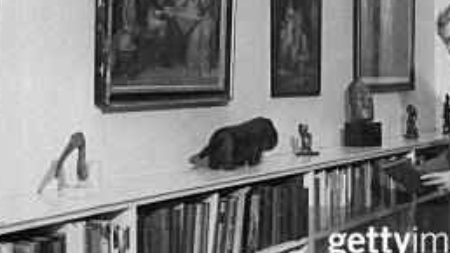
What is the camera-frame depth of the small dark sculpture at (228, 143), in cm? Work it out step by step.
Edges: (189, 160), (278, 135)
Physical size across the view ≈ 36.4 cm
Size in pixels = √((278 - 189)² + (160 - 135)²) = 92 px
Focal length ≈ 1070 px
Distance = focal length × physical size / size in pixels = 1070 × 36.4 / 92 = 423.3 cm
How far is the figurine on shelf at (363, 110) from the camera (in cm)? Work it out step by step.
Edges: (361, 81), (361, 147)
Physical size across the view ≈ 34.1 cm
Size in pixels = 147 - 81 = 66 px
Distance = focal length × physical size / size in pixels = 1070 × 34.1 / 66 = 552.8 cm
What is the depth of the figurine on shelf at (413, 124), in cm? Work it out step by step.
Edges: (412, 104), (411, 140)
Physical size across the view ≈ 20.8 cm
Size in pixels = √((412 - 411)² + (140 - 104)²) = 36 px
Distance = focal length × physical size / size in pixels = 1070 × 20.8 / 36 = 618.2 cm
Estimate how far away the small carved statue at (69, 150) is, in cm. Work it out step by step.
Edges: (79, 131), (79, 180)
Physical size across the view ≈ 16.0 cm
Size in pixels = 180 - 131 = 49 px
Distance = focal length × physical size / size in pixels = 1070 × 16.0 / 49 = 349.4 cm
